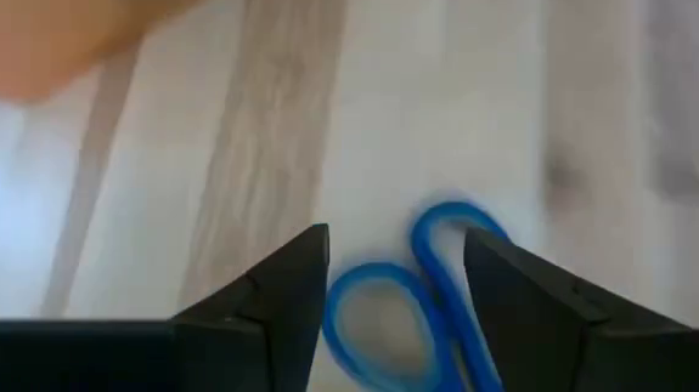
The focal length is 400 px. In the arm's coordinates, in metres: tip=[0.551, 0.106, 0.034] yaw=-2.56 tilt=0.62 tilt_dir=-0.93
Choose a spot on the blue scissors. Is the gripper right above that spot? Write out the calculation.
Blue scissors: at (412, 288)
Where the gripper would land: (392, 252)
Offset right in the picture ≈ 0.006 m
Offset up in the picture ≈ -0.012 m
Picture right, in the arm's axes = (cos(yaw), sin(yaw)) = (cos(-2.56), sin(-2.56)) = (-0.836, -0.549)
Picture up, in the arm's axes = (-sin(yaw), cos(yaw)) = (0.549, -0.836)
Move = offset right * picture right + offset up * picture up = 0.006 * (-0.836, -0.549) + (-0.012) * (0.549, -0.836) = (-0.012, 0.007) m
New position = tip + move = (0.551, 0.106) + (-0.012, 0.007) = (0.539, 0.113) m
Length of the move = sqrt((-0.012)^2 + 0.007^2) = 0.014 m
Lined up (within 0.02 m)? 0.014 < 0.02, so yes
